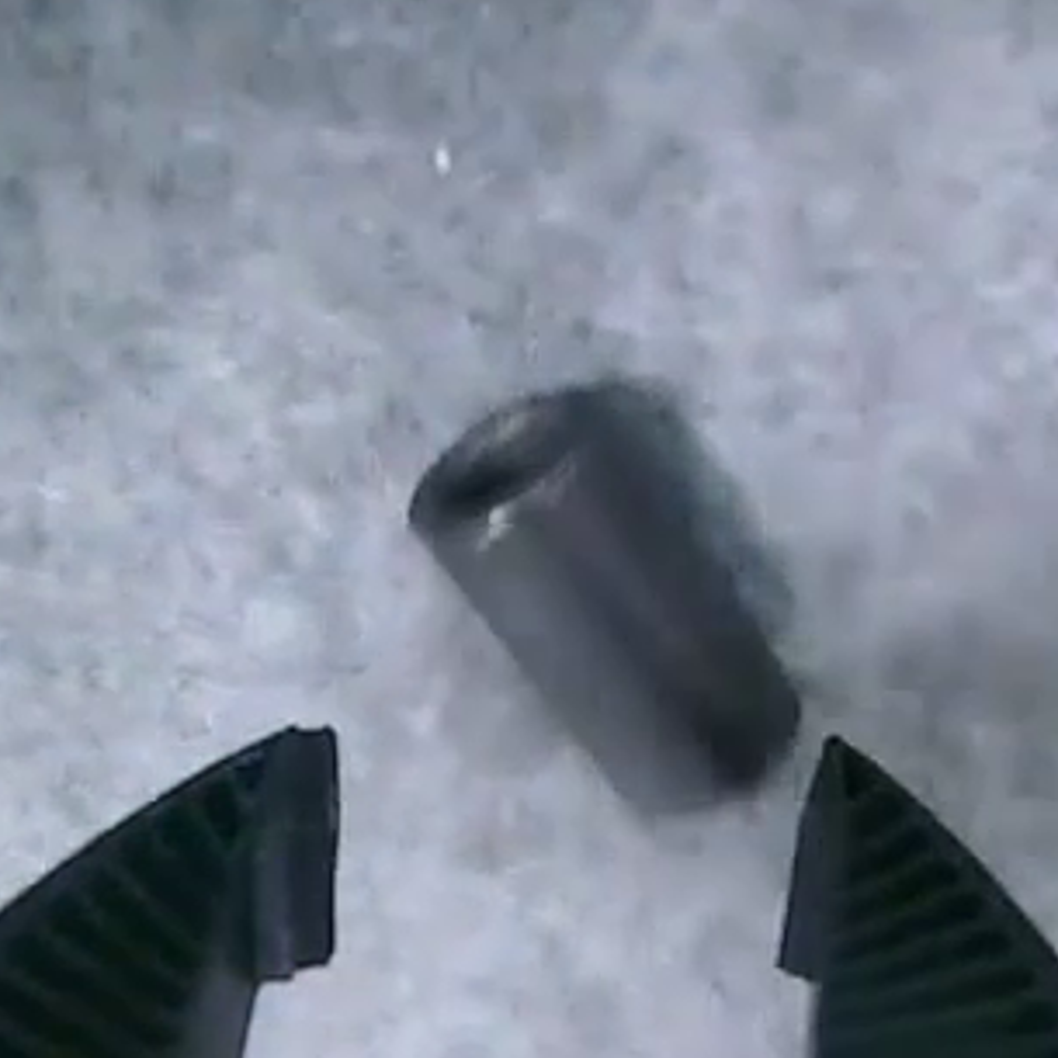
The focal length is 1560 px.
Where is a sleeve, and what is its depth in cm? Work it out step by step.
Location: (608, 594)
Edge pixels: (499, 408), (775, 769)
Span in the image = sqrt((775 - 499)**2 + (769 - 408)**2) = 454 px
Actual span ~ 3.8 cm
Depth = focal length * actual span / span in the image = 1560 * 3.8 / 454 = 13.1 cm
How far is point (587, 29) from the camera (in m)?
0.114
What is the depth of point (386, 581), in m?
0.142
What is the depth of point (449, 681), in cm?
14.8
